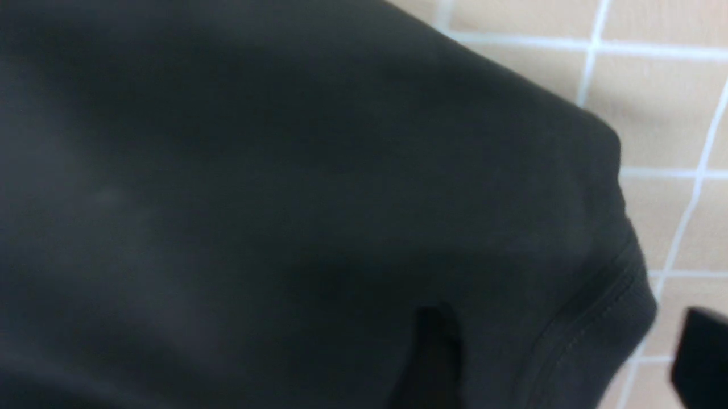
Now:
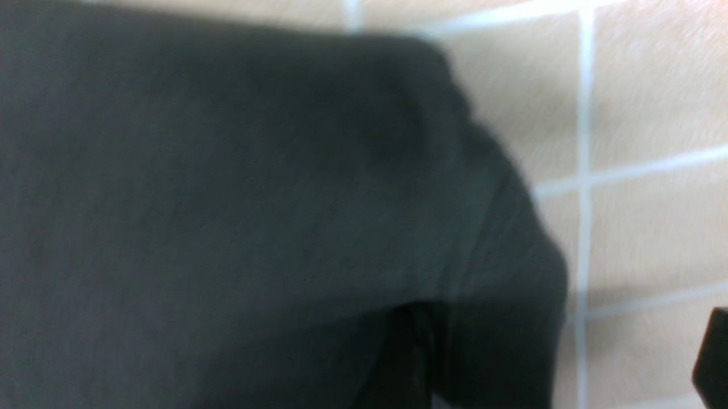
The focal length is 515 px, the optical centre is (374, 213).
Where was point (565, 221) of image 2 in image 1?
[676, 215]
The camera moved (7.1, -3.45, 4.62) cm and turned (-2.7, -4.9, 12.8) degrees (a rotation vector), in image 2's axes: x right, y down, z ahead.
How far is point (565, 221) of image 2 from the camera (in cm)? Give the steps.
Match in image 1: (676, 215)
Lens distortion: small
With the camera's turn undone = (676, 215) rotated by (2.7, 4.9, -12.8) degrees = (729, 114)
Shift in x = 729 − 565 = 164 px
Pixels from centre = 729 − 374 = 355 px
Depth = (focal length × move right − pixels from centre × move ahead) ÷ shift = (515 × 7.1 − 355 × 4.62) ÷ 164 = (3656.5 − 1640.1) ÷ 164 = 2016.4 ÷ 164 = 12.3 cm
